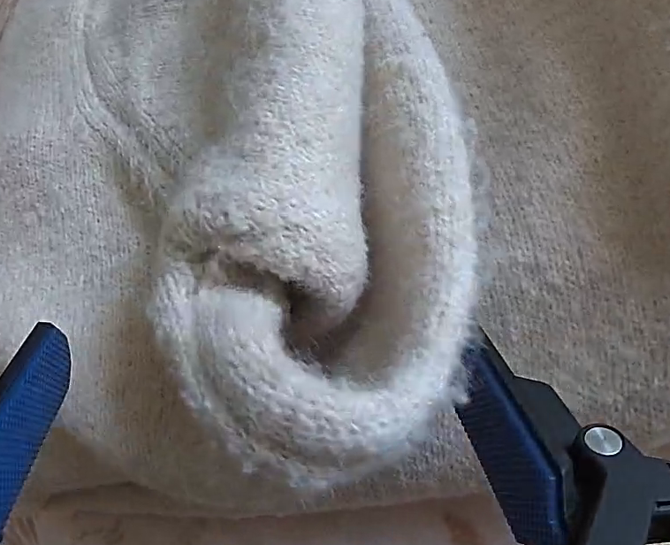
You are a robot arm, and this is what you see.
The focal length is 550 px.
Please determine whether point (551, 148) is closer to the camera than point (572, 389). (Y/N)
N
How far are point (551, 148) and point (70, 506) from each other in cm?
~23.5 cm
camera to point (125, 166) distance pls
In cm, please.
~15.0 cm
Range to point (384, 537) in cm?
~15.7 cm
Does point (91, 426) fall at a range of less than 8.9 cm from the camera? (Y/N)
N
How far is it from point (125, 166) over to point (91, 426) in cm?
~7.6 cm
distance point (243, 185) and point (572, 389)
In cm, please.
~8.7 cm
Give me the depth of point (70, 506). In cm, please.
~21.1 cm
